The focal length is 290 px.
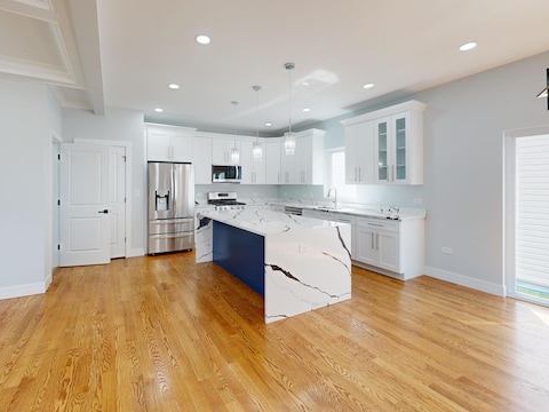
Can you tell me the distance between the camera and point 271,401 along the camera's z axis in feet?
6.04

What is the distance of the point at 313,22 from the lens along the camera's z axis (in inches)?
104

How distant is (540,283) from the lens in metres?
3.78

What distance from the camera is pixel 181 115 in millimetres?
5668

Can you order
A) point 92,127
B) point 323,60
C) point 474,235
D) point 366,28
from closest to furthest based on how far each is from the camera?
point 366,28 < point 323,60 < point 474,235 < point 92,127

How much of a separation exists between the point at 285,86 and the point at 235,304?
303 centimetres

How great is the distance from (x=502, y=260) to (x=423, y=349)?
2104 millimetres

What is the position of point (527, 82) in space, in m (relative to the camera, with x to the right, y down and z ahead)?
(2.84, -1.40, 3.59)

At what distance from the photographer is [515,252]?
151 inches

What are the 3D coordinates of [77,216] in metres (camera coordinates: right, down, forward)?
(-3.36, 0.18, 4.68)

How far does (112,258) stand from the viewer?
16.9 ft

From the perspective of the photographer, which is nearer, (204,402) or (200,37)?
(204,402)

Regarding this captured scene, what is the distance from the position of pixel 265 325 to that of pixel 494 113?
3.75m

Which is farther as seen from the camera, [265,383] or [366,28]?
[366,28]

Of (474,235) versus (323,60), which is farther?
(474,235)

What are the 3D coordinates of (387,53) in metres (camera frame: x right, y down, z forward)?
(1.20, -1.66, 3.31)

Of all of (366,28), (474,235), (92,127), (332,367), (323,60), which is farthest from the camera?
(92,127)

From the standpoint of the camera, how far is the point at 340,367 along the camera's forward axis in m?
2.22

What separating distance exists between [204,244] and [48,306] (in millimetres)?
2355

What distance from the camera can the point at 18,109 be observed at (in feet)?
10.8

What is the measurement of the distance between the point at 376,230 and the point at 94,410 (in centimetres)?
401

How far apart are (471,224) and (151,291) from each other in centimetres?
427

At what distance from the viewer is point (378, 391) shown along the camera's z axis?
6.50 ft
